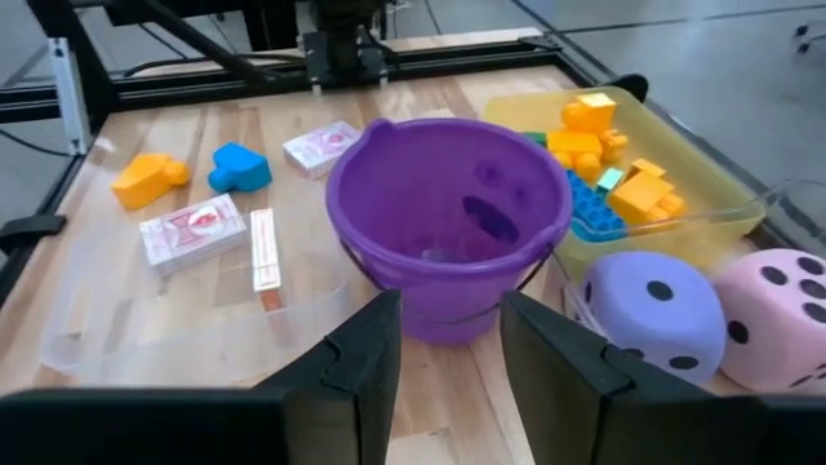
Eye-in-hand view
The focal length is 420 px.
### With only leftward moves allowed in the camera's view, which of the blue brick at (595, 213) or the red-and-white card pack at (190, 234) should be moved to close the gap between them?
The blue brick.

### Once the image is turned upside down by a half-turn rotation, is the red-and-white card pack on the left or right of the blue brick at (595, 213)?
Right.

